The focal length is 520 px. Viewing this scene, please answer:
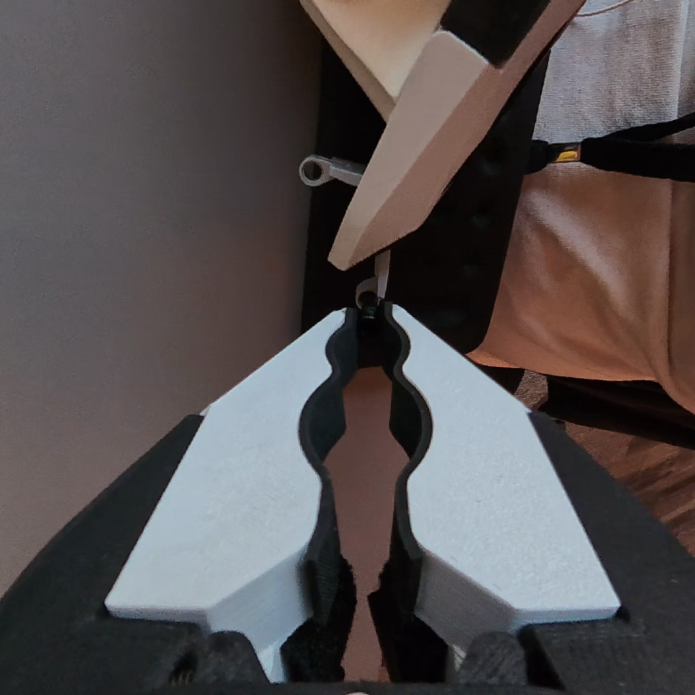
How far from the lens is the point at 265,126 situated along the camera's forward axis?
7.31 inches

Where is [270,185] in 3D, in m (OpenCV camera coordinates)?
(-0.027, -0.059, 0.194)

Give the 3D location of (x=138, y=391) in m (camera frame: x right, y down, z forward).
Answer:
(-0.075, 0.016, 0.194)

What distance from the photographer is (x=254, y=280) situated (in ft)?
0.666

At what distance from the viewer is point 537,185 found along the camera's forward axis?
10.15 inches

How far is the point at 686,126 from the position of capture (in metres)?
0.212

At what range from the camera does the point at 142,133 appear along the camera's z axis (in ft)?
0.549

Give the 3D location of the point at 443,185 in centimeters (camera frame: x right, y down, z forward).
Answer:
(2.4, -3.9, 12.9)

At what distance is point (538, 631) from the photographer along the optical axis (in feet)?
0.198

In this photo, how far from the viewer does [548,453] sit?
85 millimetres

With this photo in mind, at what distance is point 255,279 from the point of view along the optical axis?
0.668 feet

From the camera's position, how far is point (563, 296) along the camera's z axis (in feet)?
0.937
